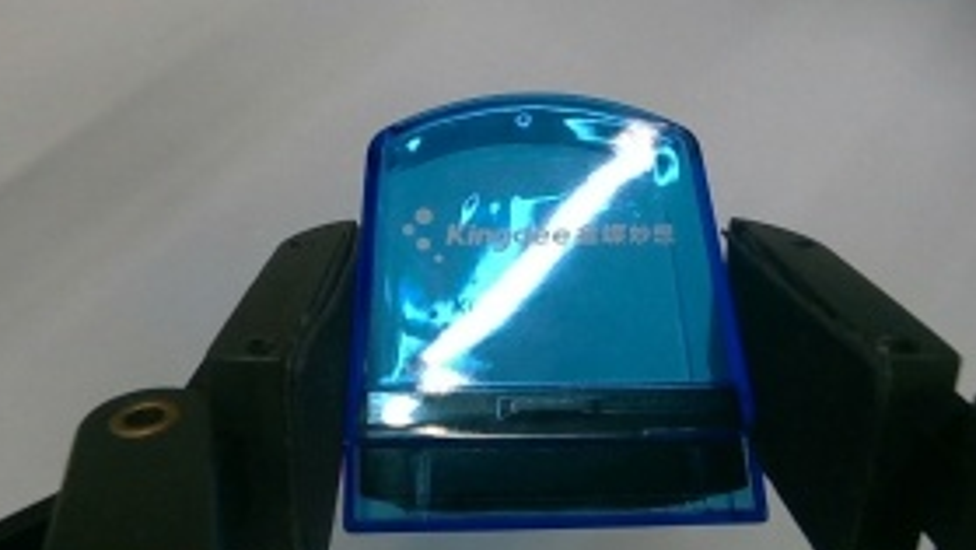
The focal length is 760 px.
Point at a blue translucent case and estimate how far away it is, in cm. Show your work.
Pixel: (550, 397)
Endpoints: (546, 95), (556, 522)
Apparent size = √((556 − 546)² + (522 − 95)²) = 427 px
Real size ≈ 5.2 cm
Distance from the camera = focal length × real size / apparent size = 760 × 5.2 / 427 = 9.3 cm
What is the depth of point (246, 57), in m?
0.203
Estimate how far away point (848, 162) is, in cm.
21.1
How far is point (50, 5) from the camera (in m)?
0.203
